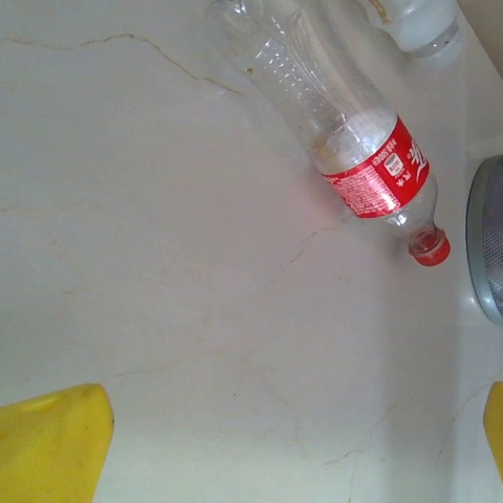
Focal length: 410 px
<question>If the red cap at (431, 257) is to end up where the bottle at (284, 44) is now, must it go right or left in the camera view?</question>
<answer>left</answer>
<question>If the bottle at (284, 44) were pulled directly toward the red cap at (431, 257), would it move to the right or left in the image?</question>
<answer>right</answer>
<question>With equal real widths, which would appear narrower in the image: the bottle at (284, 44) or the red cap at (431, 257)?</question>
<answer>the red cap</answer>
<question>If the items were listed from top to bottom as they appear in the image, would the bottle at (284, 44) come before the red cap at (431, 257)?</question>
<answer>yes</answer>
